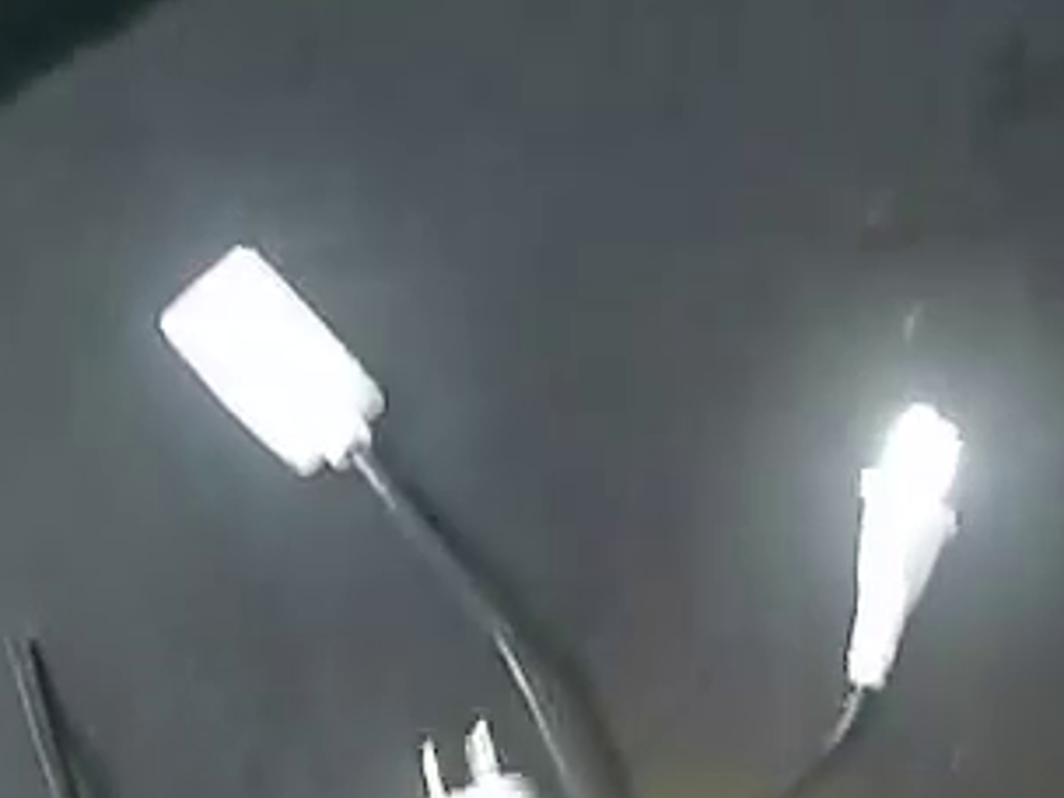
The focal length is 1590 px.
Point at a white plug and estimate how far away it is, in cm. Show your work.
Position in the image: (911, 477)
Endpoints: (892, 670), (917, 405)
Span in the image = √((917 - 892)² + (670 - 405)²) = 266 px
True span ≈ 5.9 cm
Depth = focal length · true span / span in the image = 1590 · 5.9 / 266 = 35.3 cm
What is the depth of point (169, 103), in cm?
44.7
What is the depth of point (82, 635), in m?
0.392
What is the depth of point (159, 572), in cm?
39.0
